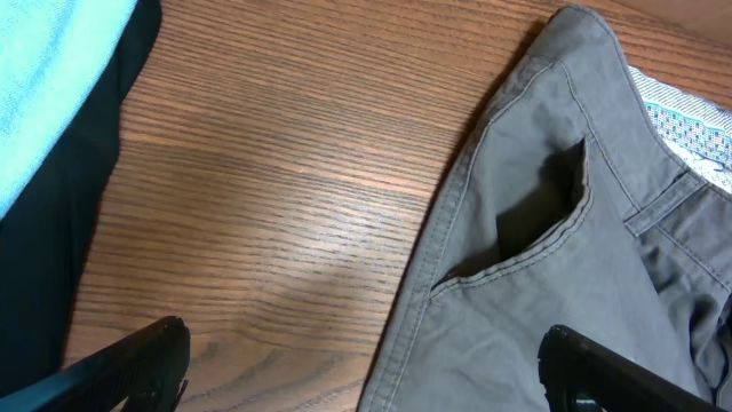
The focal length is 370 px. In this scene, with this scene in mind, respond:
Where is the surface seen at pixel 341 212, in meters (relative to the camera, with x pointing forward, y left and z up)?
(0.199, 0.014, -0.003)

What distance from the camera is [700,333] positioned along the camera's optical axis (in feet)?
0.83

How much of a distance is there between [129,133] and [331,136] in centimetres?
9.7

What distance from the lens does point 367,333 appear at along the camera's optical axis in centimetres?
19.8

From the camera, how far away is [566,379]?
0.08 metres

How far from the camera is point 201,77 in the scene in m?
0.19

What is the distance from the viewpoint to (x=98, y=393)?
65mm

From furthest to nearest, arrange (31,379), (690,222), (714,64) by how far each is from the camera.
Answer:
1. (714,64)
2. (690,222)
3. (31,379)

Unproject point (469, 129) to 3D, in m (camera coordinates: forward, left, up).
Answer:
(0.222, -0.061, 0.046)

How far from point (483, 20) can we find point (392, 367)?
213mm

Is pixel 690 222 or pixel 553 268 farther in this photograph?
pixel 690 222

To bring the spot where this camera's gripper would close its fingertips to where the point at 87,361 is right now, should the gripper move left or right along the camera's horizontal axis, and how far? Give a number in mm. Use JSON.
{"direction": "left", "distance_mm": 50}

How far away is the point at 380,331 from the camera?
0.654ft

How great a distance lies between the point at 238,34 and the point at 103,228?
0.12 m

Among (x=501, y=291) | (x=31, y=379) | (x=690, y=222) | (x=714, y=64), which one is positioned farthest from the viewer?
(x=714, y=64)

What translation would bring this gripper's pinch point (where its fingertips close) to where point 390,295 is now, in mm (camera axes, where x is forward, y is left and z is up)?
(107, -13, -14)

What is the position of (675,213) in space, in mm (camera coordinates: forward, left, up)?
(254, -213, -4)

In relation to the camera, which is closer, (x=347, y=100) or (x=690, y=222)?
(x=347, y=100)

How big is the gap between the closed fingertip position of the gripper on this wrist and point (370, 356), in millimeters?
111

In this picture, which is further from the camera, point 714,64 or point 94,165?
point 714,64

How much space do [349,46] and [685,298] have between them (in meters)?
0.28

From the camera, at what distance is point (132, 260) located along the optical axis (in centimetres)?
17.2

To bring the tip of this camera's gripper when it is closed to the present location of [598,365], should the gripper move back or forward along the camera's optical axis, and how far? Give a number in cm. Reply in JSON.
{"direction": "back", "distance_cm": 2.2}

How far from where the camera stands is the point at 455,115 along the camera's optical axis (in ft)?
0.72

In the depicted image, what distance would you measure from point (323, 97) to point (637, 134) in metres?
0.21

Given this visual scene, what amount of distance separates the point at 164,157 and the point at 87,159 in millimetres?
30

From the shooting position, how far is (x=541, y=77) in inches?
8.61
